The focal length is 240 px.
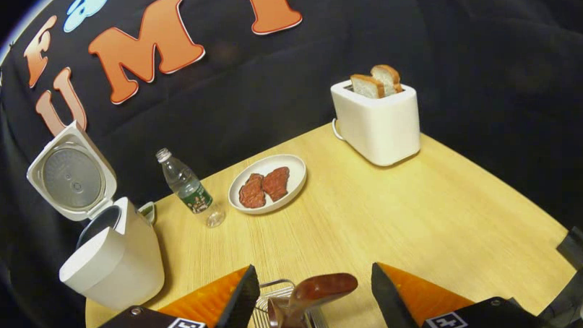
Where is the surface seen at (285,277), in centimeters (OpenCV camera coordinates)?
(-1.2, 19.6, 31.2)

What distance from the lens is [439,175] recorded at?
0.365 meters

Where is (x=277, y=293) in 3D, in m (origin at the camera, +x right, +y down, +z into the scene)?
(-0.024, 0.211, 0.285)

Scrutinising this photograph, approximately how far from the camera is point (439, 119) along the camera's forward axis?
2.484 feet

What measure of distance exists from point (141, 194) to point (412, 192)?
2.970 feet

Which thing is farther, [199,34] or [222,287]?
[199,34]

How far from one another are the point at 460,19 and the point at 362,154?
0.614 m

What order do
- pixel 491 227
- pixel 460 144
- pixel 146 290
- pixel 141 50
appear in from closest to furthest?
pixel 491 227
pixel 146 290
pixel 141 50
pixel 460 144

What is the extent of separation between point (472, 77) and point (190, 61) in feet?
2.883

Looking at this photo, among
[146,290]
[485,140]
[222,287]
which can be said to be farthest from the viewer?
[485,140]

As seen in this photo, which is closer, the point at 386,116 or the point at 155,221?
the point at 386,116

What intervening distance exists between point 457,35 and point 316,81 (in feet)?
1.711

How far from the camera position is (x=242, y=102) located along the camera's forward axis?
0.680m

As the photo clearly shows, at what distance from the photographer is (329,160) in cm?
54.0

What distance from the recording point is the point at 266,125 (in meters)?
0.738

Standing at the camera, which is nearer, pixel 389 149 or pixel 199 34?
pixel 389 149

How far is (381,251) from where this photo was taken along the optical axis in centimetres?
29.3

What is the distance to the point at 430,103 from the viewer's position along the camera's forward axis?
30.25 inches

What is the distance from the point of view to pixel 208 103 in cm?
65.6

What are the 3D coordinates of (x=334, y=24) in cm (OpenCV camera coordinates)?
(12.1, -49.5, 58.7)

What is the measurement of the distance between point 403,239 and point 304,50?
2.068 feet

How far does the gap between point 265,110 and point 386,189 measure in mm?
476

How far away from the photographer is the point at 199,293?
10.1cm
